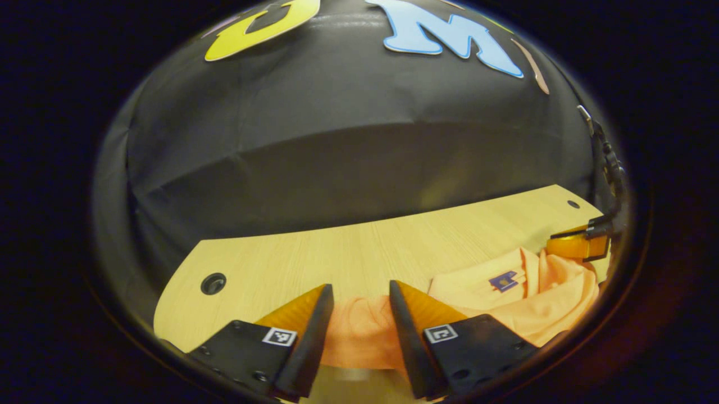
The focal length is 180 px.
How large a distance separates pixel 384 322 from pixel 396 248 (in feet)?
0.46

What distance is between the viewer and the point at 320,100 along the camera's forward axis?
240mm

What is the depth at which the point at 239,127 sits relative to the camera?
24.1cm

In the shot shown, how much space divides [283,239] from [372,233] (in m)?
0.16

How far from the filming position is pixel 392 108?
0.26 meters

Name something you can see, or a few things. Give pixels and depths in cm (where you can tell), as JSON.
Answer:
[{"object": "wooden table", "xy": [347, 252], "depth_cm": 26.4}, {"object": "orange shirt", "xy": [539, 303]}]

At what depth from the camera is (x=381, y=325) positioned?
0.14 meters

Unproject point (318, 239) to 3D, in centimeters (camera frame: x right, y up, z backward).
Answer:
(-7.0, -6.6, -30.4)

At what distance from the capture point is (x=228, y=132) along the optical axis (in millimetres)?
241

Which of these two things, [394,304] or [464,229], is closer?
[394,304]

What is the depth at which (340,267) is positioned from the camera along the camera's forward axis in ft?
0.77

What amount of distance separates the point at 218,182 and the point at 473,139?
20.43 inches

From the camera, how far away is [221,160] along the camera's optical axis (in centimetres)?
26.2

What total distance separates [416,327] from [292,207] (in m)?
0.31

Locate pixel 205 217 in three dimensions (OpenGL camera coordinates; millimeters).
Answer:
(-371, -31, -315)

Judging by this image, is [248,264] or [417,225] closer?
[248,264]

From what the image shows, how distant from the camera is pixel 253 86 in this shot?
210mm

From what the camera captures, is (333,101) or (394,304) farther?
(333,101)
